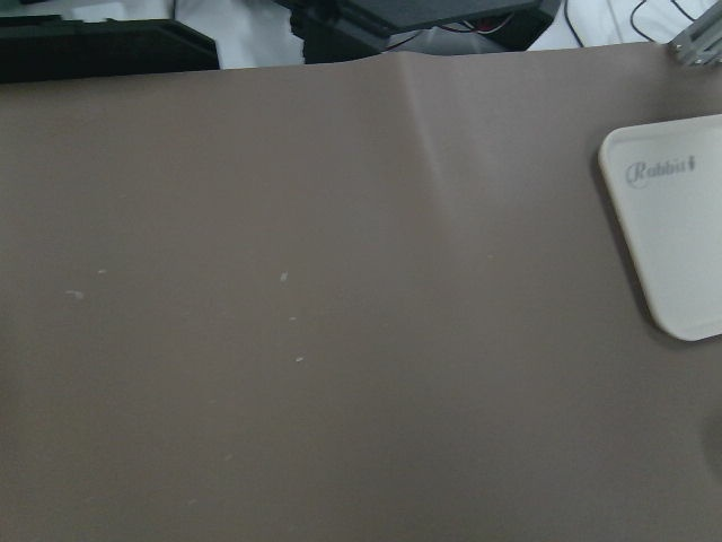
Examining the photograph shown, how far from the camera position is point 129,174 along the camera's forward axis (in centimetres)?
44.5

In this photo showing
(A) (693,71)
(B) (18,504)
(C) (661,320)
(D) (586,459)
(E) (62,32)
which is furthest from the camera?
(A) (693,71)

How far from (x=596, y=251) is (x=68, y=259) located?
18.47 inches

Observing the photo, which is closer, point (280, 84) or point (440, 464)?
point (440, 464)

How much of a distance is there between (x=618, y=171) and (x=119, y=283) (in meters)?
0.479

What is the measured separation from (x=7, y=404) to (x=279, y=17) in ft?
1.540

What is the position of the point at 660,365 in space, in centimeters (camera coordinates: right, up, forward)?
(28.0, -8.5, 49.0)

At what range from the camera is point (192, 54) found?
0.465 m

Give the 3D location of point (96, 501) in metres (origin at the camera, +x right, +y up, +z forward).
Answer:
(-0.197, -0.169, 0.388)

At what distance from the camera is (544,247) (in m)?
0.496

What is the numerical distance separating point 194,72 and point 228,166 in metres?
0.094

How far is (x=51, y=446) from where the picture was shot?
391mm

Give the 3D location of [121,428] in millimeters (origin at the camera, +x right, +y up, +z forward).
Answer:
(-184, -118, 402)

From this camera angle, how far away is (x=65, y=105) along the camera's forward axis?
17.65 inches

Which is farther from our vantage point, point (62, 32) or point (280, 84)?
point (280, 84)

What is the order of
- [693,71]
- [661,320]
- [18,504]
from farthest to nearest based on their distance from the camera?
[693,71] → [661,320] → [18,504]

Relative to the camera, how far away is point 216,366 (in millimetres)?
423

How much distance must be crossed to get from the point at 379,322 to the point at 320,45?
0.980ft

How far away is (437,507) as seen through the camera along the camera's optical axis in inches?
16.84

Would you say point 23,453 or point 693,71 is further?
point 693,71

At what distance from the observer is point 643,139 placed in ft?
1.774

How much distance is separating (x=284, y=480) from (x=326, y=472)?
0.109 ft

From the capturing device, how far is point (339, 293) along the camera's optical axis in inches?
17.83
